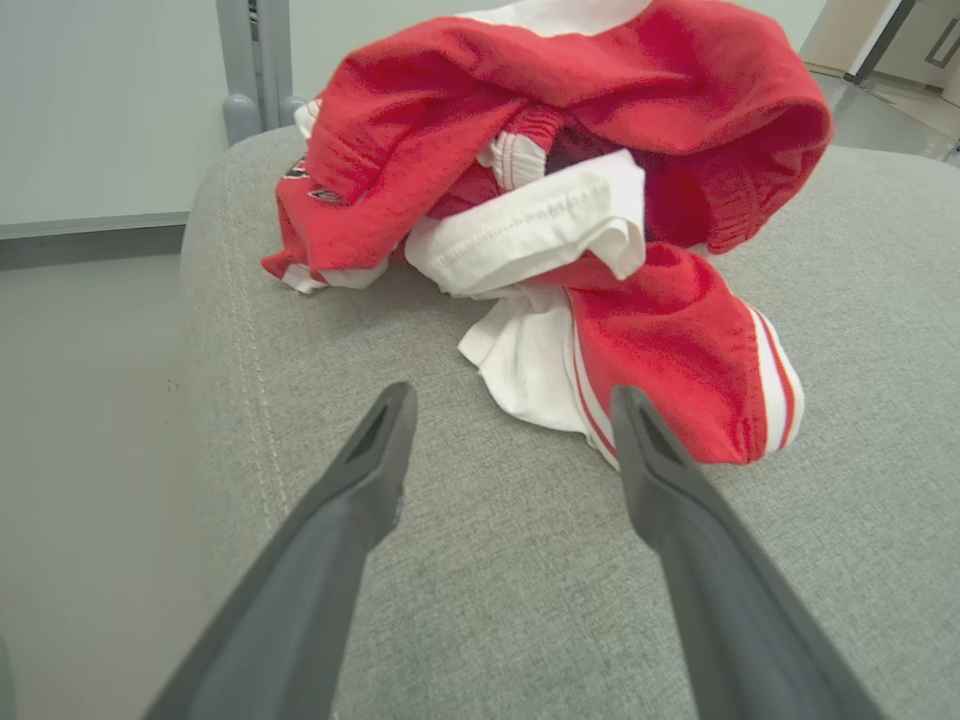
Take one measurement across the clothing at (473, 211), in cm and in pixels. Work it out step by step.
True span ≈ 19.4 cm
Edge pixels: (276, 192), (746, 238)
Span in the image = √((746 - 276)² + (238 - 192)²) = 472 px
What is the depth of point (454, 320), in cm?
22.3
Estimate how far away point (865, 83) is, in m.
3.021
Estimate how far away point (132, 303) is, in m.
0.628
